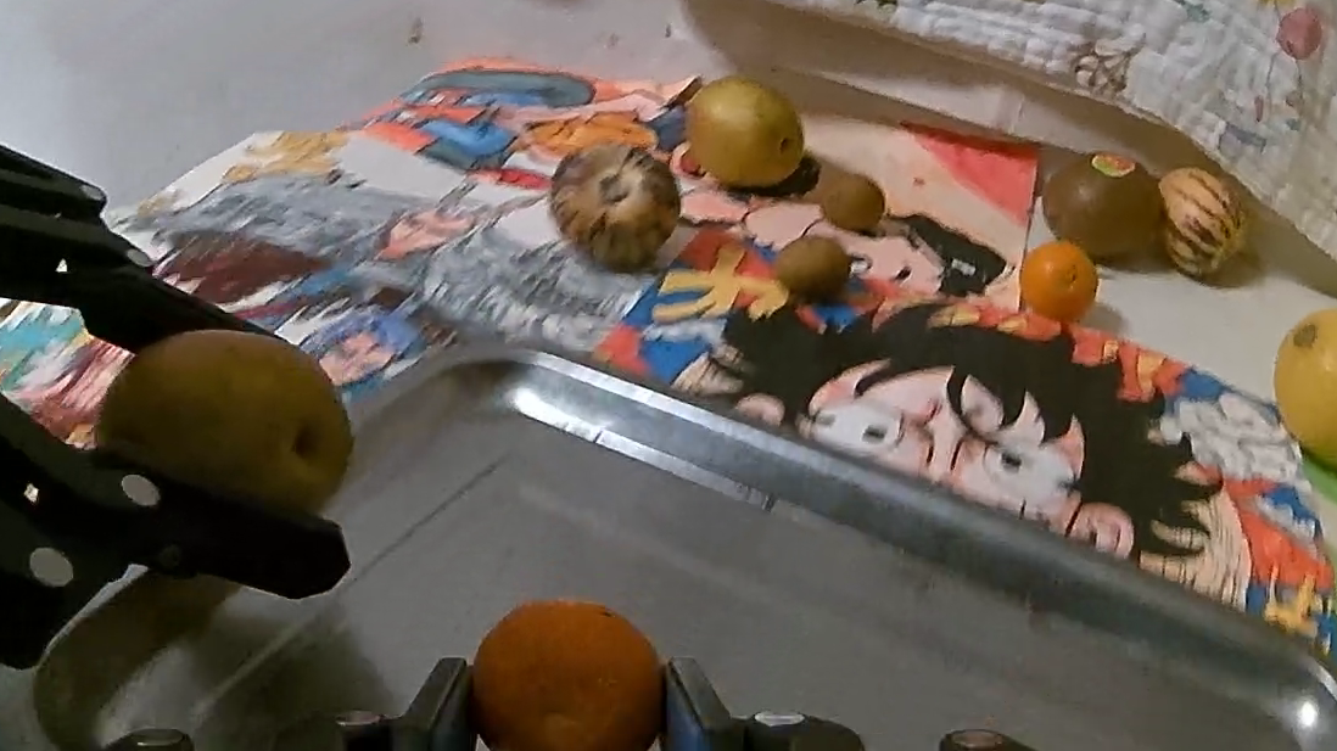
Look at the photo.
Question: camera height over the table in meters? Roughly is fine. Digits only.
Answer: 0.17

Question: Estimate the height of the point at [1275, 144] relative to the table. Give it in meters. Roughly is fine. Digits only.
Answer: 0.08

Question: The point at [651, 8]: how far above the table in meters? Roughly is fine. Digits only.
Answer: 0.06

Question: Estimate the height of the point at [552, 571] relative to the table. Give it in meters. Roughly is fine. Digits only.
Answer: 0.00

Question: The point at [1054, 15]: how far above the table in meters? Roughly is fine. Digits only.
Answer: 0.10

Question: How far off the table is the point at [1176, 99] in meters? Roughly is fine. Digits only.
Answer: 0.08

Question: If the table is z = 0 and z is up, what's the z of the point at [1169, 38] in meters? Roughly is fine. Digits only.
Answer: 0.11

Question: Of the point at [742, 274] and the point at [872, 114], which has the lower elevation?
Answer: point at [742, 274]

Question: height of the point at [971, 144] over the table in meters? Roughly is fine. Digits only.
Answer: 0.02

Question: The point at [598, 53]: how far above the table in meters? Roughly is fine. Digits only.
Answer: 0.03

